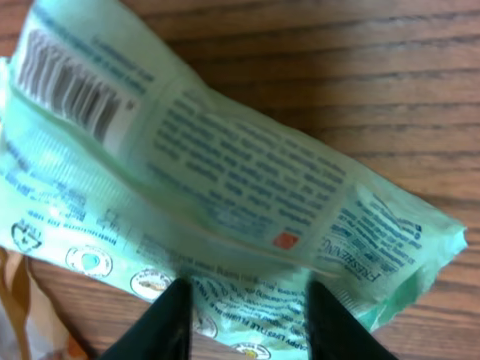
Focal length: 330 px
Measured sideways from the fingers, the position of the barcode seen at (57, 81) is 4.6 cm left.
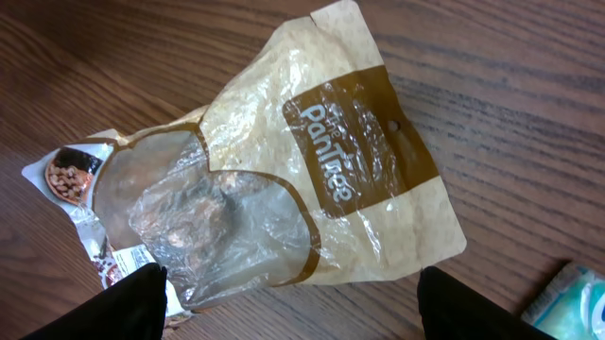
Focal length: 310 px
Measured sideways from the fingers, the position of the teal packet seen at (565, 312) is 11.9 cm right.
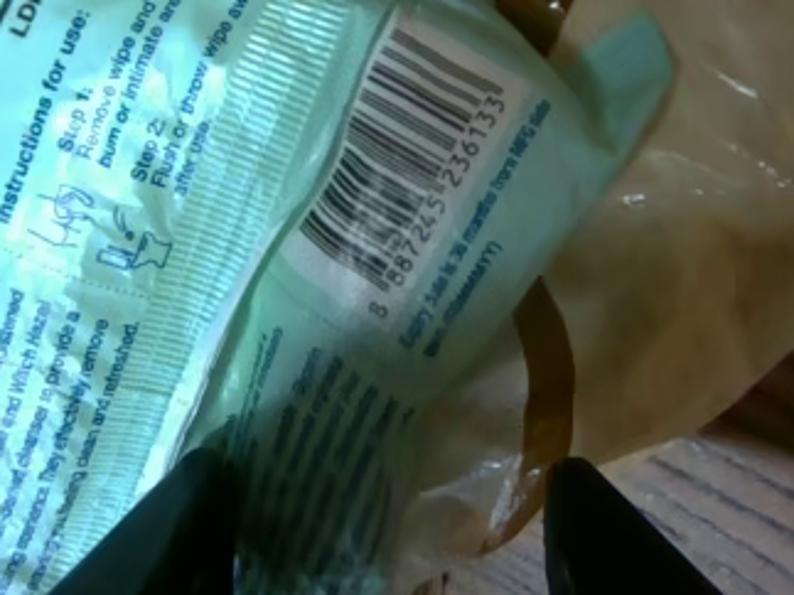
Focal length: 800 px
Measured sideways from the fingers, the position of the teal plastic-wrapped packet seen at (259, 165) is 1.4 cm left.
